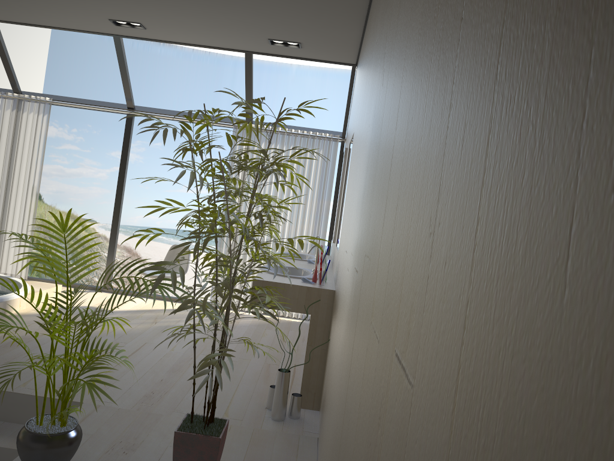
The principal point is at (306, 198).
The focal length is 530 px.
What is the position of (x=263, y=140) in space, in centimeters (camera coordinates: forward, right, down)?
(593, -49, -65)

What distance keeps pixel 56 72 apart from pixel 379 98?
1488 centimetres

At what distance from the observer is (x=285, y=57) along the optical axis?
538 cm

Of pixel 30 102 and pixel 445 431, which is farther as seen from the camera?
pixel 30 102

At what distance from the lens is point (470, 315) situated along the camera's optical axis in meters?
0.46

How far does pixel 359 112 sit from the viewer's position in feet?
10.8

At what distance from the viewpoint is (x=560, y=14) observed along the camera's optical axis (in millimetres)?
351

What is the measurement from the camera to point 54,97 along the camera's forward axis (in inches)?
241

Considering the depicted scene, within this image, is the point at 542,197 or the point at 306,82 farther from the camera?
the point at 306,82

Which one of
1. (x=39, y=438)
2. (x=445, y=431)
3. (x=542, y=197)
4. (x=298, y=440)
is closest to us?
(x=542, y=197)

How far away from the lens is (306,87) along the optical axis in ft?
53.5

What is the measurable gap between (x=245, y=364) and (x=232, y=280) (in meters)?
2.03

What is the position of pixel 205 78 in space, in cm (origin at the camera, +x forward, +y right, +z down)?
(1624, -311, -368)

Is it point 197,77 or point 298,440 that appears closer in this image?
point 298,440

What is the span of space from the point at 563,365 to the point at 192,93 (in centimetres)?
1662

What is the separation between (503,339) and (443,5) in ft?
1.91

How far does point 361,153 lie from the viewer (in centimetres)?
244

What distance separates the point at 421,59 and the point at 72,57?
51.8 ft

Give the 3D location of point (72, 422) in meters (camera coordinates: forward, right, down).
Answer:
(2.33, -1.03, 0.98)

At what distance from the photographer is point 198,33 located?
16.5ft

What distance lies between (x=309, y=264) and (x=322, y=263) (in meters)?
0.13

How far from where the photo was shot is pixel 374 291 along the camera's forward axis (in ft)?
3.96

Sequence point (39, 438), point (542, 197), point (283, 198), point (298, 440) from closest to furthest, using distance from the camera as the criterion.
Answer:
point (542, 197) → point (39, 438) → point (298, 440) → point (283, 198)
